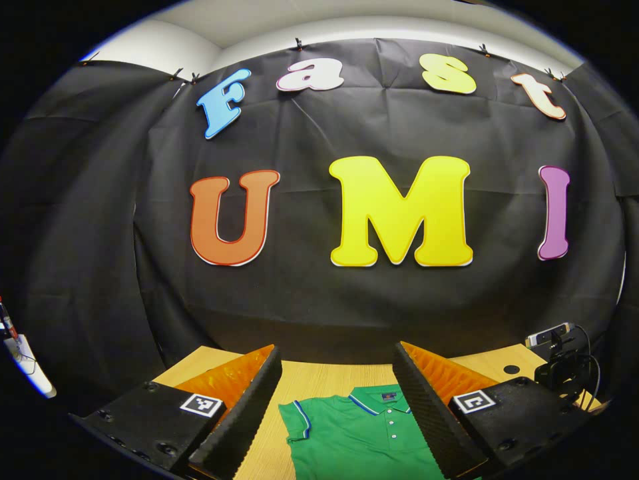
Range to the surface at (428, 211) in centimetres? Just the number.

43.5

How far is the surface at (208, 287) located from the surface at (365, 305) in centimetres? Just the number.

43.6

How far from the camera would you say the surface at (492, 153) is in centimetres? Just the number.

39.1

If I'm looking through this camera, how far away is the surface at (376, 97) in centimetres? Just the number.

42.9

Give me the direct distance from the surface at (229, 357) to the surface at (486, 129). Answer in centimetres. Just the number.

105.3

Where along the depth axis is the surface at (229, 357), counting from the camera in centimetres? Just the number.

49.4

Give me the range from the camera to the surface at (486, 129). Answer in centimetres. Just the number.

38.4

